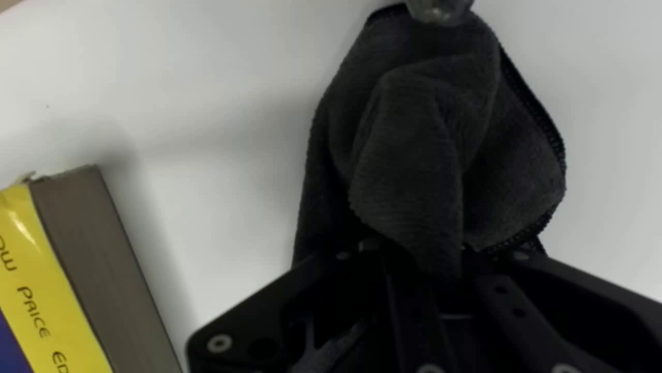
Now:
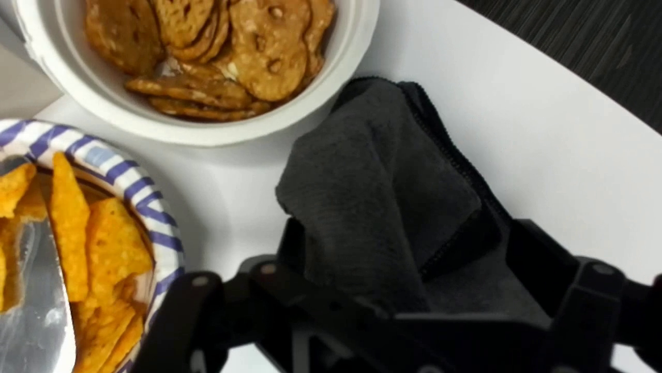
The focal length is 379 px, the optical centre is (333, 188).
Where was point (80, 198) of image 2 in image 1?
out of view
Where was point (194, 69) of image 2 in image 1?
out of view
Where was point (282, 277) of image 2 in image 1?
on the gripper
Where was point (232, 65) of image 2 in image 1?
out of view
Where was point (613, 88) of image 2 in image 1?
out of view
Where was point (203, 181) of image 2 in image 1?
out of view
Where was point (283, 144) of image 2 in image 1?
out of view
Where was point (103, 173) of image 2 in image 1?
out of view
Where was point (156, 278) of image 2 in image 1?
out of view
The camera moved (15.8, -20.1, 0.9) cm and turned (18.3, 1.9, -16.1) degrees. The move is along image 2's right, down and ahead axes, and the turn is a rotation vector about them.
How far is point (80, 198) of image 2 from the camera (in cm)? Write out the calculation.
Same point in image 1: out of view, so can't triangulate
Depth by eye ≈ 16.8 cm
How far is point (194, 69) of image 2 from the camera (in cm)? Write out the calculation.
Same point in image 1: out of view, so can't triangulate
Depth by eye ≈ 20.0 cm
